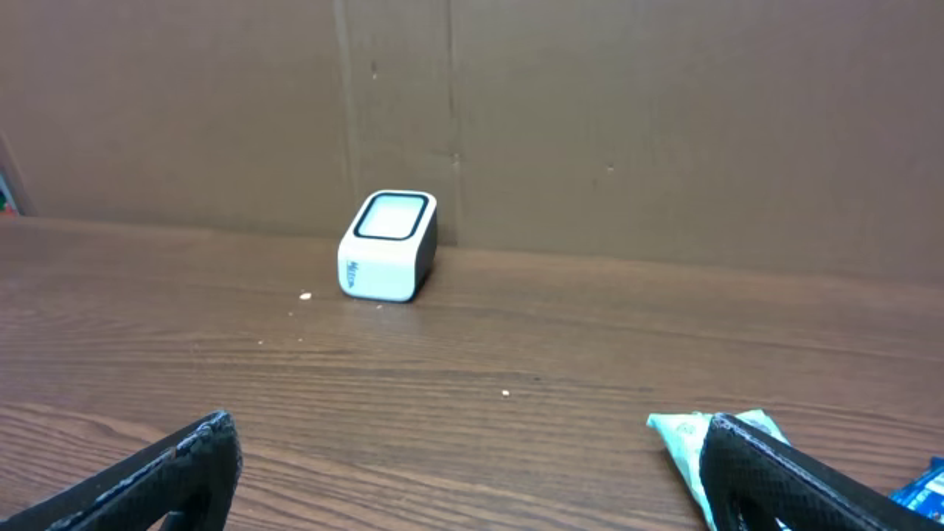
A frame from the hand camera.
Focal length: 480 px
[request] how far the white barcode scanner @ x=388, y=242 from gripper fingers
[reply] 43.3 cm
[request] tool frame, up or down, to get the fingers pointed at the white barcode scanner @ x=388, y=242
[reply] down
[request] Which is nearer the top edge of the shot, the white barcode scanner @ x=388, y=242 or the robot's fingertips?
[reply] the white barcode scanner @ x=388, y=242
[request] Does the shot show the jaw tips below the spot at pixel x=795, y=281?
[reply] yes
